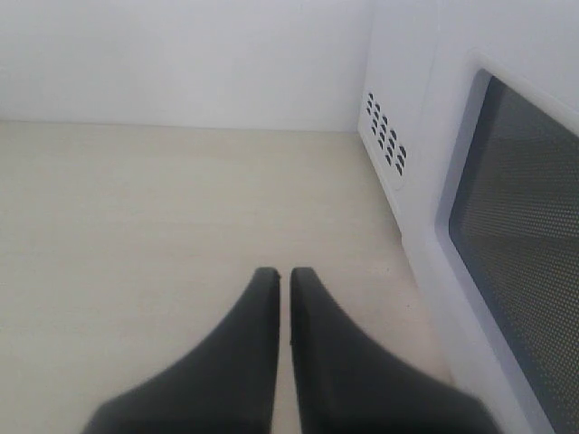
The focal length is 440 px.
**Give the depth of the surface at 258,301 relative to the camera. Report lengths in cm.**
roughly 9.4 centimeters

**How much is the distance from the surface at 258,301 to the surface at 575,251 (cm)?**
roughly 18.0 centimeters

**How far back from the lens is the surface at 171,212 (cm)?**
roughly 46.9 centimeters

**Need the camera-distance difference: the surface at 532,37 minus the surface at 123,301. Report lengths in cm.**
roughly -13.7 centimeters

